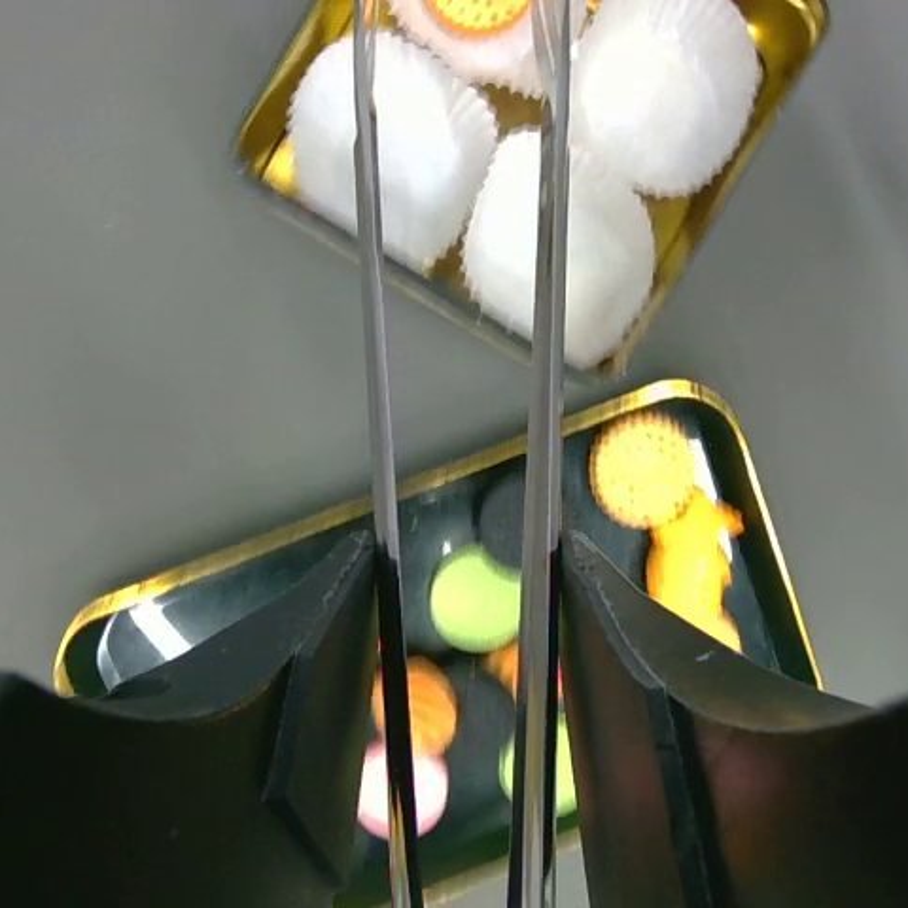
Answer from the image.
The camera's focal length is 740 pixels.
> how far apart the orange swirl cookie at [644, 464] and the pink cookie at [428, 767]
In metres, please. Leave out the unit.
0.171
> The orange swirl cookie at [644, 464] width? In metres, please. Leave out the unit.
0.046
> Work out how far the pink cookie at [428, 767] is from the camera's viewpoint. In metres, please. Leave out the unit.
0.341
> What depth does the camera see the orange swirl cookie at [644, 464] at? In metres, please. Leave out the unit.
0.330
